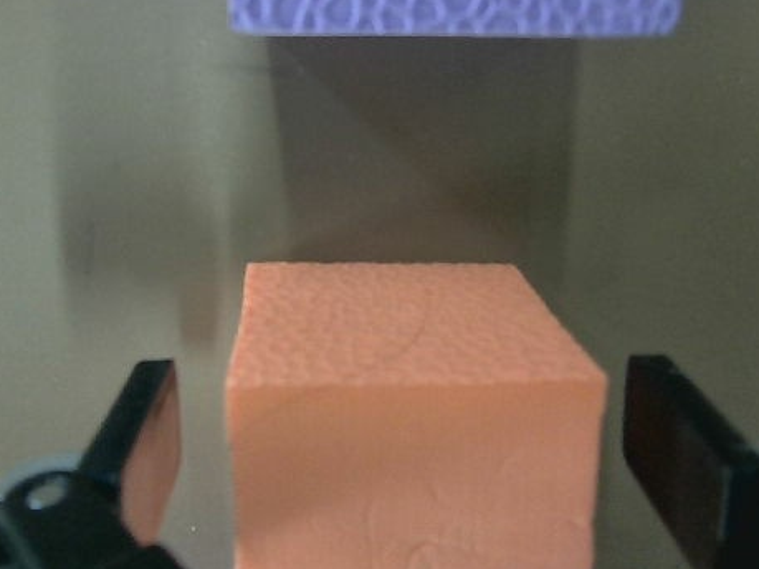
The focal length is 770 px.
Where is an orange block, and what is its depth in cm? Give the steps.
Pixel: (415, 407)
Edge pixels: (229, 425), (599, 425)
Apparent size = 599 − 229 = 370 px
Actual size ≈ 5.6 cm
Depth = focal length × actual size / apparent size = 770 × 5.6 / 370 = 11.7 cm
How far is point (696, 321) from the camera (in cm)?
17.7
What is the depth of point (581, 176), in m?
0.169
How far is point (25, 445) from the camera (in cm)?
17.6
